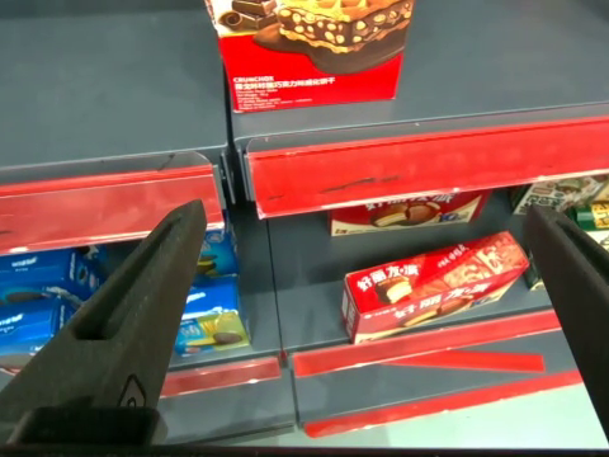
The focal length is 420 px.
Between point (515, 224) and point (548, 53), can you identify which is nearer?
point (548, 53)

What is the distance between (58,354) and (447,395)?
35.81 inches

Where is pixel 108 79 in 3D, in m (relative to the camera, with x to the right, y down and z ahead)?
(-0.118, -0.090, 0.257)

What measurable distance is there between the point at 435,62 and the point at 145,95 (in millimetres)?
175

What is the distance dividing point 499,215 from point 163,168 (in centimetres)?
55.9

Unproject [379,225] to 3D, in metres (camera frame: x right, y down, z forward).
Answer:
(0.115, -0.005, 0.621)

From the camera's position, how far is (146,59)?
265mm

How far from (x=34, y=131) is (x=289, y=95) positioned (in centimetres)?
14.2

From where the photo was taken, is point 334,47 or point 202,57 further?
point 202,57

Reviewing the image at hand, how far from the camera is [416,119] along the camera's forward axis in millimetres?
223

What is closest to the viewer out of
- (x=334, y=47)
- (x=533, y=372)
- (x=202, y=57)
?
(x=334, y=47)

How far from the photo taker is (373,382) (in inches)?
33.91

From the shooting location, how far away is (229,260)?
21.75 inches

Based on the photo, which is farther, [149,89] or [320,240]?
[320,240]

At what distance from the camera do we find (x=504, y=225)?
0.62m

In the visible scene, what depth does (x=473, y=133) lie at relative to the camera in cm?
22.5

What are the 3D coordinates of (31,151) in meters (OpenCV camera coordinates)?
(-0.145, -0.041, 0.230)

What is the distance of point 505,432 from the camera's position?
3.109 ft

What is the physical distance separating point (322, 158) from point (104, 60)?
0.518 feet

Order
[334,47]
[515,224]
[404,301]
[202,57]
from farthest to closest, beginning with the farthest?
[515,224], [404,301], [202,57], [334,47]

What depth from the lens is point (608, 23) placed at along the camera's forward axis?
0.27m

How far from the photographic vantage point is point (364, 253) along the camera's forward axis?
1.993ft

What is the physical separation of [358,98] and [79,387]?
0.20m
